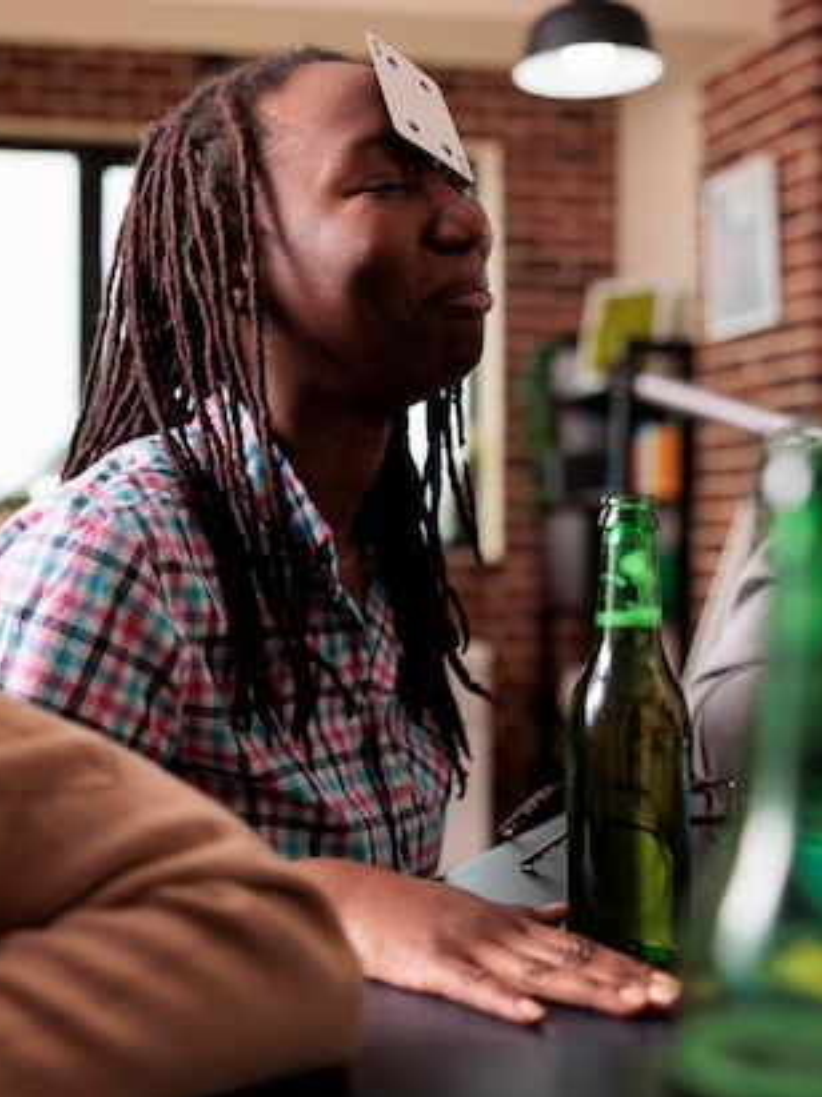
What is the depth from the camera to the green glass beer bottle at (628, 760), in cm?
85.3
